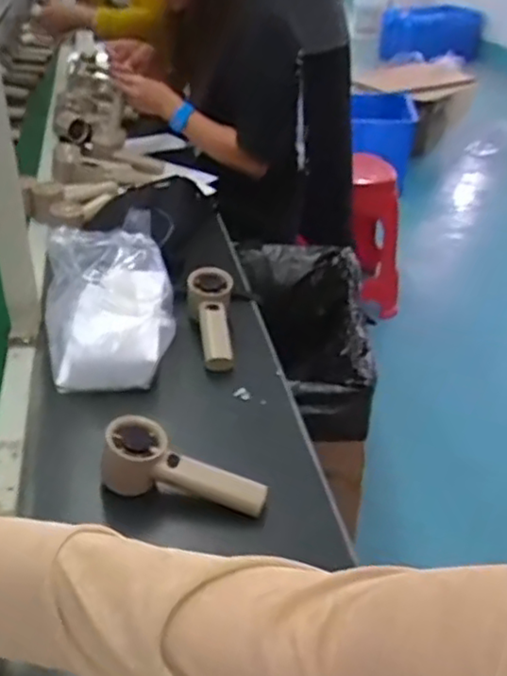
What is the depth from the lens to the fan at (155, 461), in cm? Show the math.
Edge pixels: (101, 459), (268, 487)
Actual span parallel to the image plane ≈ 16.3 cm
Span in pixels = √((268 − 101)² + (487 − 459)²) = 169 px
Focal length ≈ 670 px
Distance from the camera = focal length × actual span ÷ span in pixels = 670 × 16.3 ÷ 169 = 64.6 cm
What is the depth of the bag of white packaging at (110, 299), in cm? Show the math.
Edge pixels: (112, 230), (112, 391)
Actual span parallel to the image plane ≈ 21.4 cm
Span in pixels = 391 − 230 = 161 px
Distance from the camera = focal length × actual span ÷ span in pixels = 670 × 21.4 ÷ 161 = 89.1 cm
